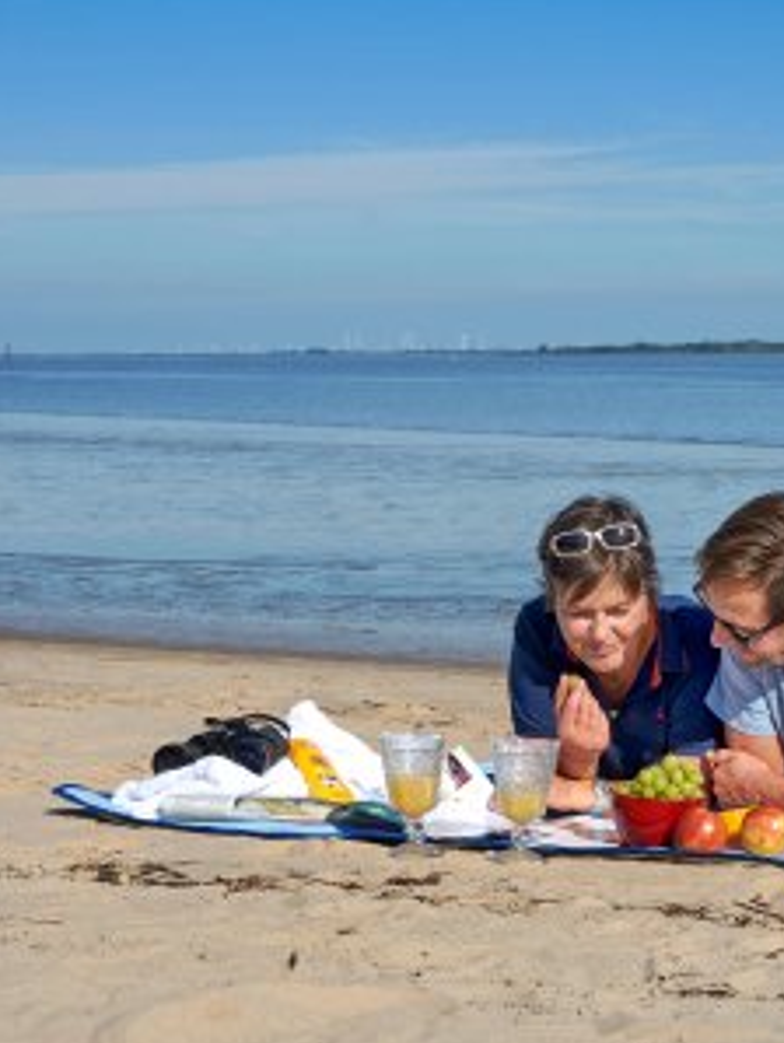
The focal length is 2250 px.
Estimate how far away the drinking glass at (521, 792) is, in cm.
586.3
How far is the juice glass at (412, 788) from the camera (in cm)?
597.9
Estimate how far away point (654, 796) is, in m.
6.020
